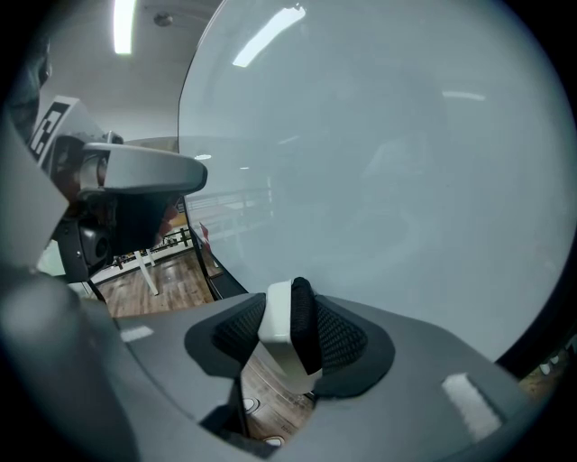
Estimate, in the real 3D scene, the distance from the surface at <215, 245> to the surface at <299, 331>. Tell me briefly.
My estimate is 33.2 cm.
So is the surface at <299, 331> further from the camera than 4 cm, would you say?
Yes.
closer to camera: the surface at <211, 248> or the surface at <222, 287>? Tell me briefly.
The surface at <222, 287> is closer to the camera.
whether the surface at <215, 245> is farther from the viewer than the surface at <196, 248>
No.
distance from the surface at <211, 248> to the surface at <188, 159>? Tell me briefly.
It comes to 38.1 cm.
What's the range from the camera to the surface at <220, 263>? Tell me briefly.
I'd say 35.2 cm.
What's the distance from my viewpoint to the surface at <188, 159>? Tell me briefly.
Roughly 8.0 cm.
